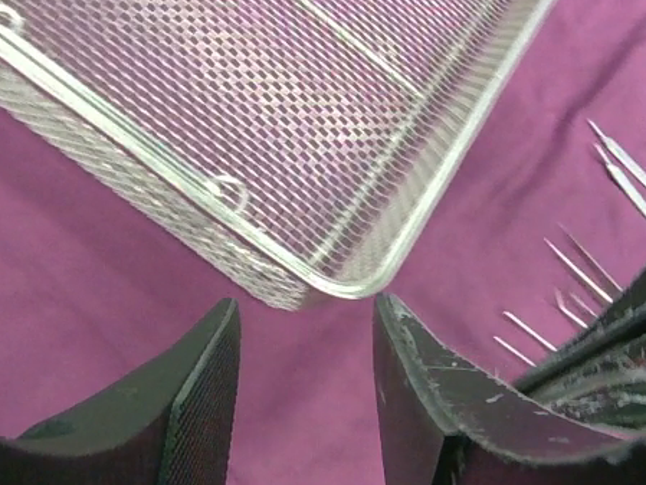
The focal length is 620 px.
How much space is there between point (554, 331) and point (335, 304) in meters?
0.138

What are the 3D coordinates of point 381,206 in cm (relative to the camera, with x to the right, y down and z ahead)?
(3.2, -2.0, 34.4)

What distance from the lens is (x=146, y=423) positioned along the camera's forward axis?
0.073 meters

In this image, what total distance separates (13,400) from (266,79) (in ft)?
0.670

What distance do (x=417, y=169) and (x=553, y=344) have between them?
0.434 ft

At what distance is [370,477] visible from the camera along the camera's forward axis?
0.297m

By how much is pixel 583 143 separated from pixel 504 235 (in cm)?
10.5

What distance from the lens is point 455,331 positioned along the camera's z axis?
0.340 meters

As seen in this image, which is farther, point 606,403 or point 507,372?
point 507,372

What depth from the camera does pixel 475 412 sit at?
79 millimetres

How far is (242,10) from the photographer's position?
35.2cm

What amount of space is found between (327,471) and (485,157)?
0.689 ft

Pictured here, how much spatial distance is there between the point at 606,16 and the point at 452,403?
0.487 meters

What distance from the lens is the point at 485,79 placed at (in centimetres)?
33.1

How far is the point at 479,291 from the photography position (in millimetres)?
354

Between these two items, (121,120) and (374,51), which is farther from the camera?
(374,51)

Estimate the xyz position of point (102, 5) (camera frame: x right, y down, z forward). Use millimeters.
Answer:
(-116, -125, 320)

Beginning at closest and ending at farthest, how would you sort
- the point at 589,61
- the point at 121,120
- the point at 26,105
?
1. the point at 121,120
2. the point at 26,105
3. the point at 589,61

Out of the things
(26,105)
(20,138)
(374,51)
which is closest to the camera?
(26,105)

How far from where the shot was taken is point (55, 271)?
272 mm

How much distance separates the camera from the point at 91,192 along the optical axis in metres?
0.288

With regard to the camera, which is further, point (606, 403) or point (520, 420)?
point (606, 403)

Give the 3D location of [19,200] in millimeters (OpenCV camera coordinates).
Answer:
(-137, -19, 275)
